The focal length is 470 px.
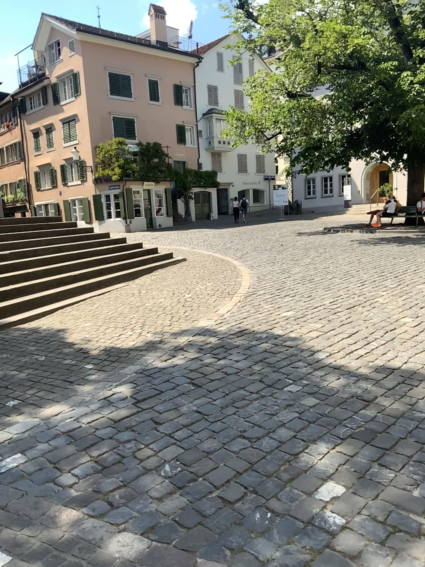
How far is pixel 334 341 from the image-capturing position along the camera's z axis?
469cm

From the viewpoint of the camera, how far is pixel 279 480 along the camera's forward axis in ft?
8.25

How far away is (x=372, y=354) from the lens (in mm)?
4258

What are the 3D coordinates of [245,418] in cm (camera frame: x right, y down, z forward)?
(22, 93, 323)

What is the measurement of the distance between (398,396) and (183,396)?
1583 millimetres

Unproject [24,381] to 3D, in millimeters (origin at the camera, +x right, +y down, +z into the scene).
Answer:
(-1681, 881, 4207)

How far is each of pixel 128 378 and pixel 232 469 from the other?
5.56 ft

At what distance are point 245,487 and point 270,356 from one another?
2.00 metres

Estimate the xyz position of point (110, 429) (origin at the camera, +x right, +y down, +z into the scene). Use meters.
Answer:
(-0.69, 0.99, 3.18)

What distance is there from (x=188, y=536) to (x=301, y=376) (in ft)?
6.49

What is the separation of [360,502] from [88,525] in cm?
131

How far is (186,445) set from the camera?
2926 mm

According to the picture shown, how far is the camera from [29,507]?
239cm

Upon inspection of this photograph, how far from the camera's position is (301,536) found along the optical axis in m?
2.11

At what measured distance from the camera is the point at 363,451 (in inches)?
108

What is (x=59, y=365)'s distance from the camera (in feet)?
14.9

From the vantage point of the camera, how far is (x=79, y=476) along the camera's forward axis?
104 inches
